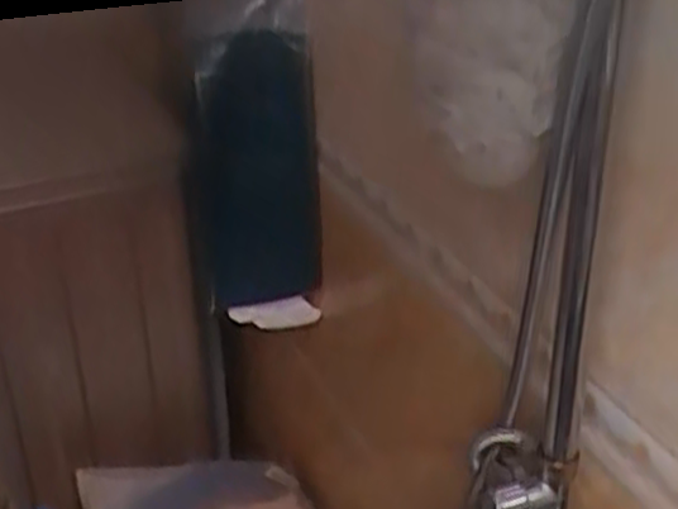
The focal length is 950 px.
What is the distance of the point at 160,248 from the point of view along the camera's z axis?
1259 millimetres

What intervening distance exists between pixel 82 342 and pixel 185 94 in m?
0.38

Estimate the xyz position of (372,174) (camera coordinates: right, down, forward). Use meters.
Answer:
(0.035, -0.084, 0.990)

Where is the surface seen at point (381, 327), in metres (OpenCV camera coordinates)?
(0.051, 0.088, 1.149)

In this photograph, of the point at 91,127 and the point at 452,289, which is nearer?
the point at 452,289

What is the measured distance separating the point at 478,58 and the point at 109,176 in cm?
87.2

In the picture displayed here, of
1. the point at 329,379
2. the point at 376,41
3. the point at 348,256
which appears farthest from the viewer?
the point at 329,379

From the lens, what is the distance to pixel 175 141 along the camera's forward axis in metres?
1.20

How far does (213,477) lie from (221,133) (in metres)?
0.55

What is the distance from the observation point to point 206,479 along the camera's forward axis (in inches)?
54.46

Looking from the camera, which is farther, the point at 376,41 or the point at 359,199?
the point at 359,199

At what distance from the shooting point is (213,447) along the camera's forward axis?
145.6 cm

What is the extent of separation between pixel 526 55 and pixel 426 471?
0.67 metres

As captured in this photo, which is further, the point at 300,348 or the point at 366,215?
the point at 300,348

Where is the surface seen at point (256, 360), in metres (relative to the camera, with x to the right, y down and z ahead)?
(-0.126, 0.160, 1.442)

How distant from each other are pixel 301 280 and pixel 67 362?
0.38 m

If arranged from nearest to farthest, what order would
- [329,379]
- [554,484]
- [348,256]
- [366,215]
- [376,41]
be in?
[554,484], [376,41], [366,215], [348,256], [329,379]

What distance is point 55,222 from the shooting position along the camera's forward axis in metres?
1.36

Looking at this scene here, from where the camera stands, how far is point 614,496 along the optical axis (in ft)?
2.22

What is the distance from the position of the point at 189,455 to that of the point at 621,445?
877 mm

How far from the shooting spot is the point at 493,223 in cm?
73.8

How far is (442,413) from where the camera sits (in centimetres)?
102.0

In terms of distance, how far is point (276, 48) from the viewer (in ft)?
3.47
